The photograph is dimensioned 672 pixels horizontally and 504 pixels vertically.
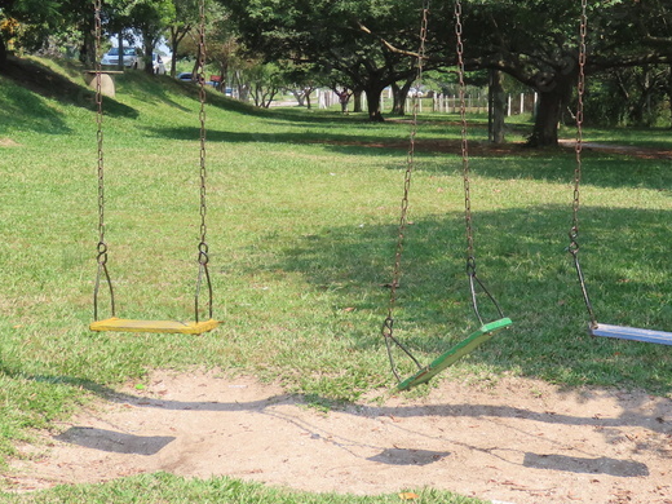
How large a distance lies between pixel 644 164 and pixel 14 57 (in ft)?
58.1

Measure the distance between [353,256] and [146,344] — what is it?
10.4ft

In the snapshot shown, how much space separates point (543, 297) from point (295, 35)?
69.8ft

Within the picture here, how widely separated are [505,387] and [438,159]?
16.0 meters

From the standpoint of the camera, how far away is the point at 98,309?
7046 mm

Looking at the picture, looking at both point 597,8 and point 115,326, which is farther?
point 597,8

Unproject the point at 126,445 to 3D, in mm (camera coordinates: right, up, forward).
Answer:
(-971, -891, 4784)

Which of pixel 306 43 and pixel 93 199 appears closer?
pixel 93 199

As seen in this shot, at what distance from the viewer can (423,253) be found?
9.09 m

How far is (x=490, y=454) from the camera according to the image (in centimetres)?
458

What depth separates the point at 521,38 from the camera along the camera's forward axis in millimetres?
22886

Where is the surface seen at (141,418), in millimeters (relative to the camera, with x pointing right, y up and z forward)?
(-974, -829, 5164)

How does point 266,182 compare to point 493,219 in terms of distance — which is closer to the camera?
point 493,219

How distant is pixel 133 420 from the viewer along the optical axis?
5.12 metres

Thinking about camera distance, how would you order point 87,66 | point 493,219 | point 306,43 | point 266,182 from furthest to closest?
1. point 87,66
2. point 306,43
3. point 266,182
4. point 493,219

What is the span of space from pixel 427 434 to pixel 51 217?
23.4 feet

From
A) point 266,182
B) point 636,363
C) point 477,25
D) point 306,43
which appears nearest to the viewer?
point 636,363

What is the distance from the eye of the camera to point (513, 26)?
71.7 feet

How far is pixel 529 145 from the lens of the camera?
24.8 m

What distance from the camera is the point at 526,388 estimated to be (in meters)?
5.37

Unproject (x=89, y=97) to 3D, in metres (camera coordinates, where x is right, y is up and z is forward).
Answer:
(-6.66, 4.21, 27.15)

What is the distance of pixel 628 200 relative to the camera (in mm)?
13141

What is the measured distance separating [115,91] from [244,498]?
29821 millimetres
